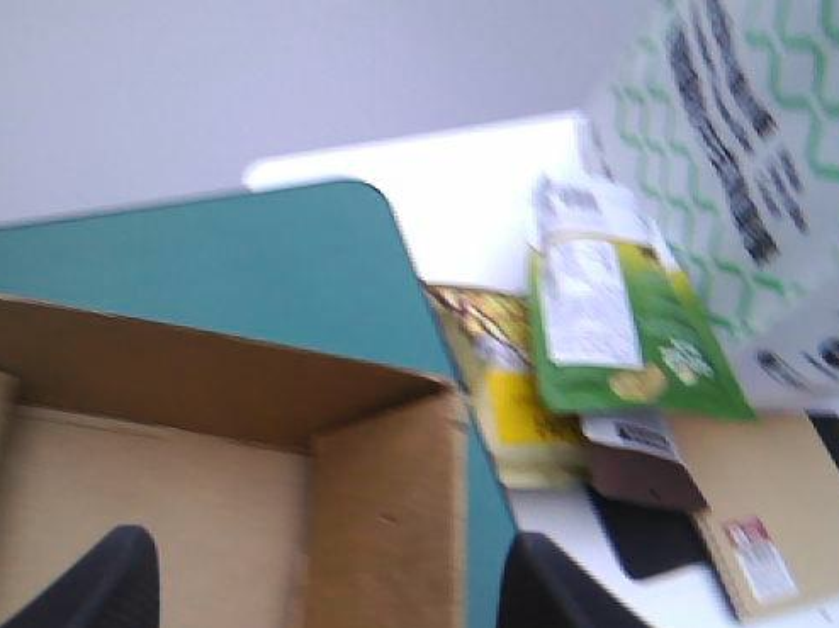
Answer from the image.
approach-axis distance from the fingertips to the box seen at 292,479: 30 cm
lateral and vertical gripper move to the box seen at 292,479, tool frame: 2 cm left / 14 cm down
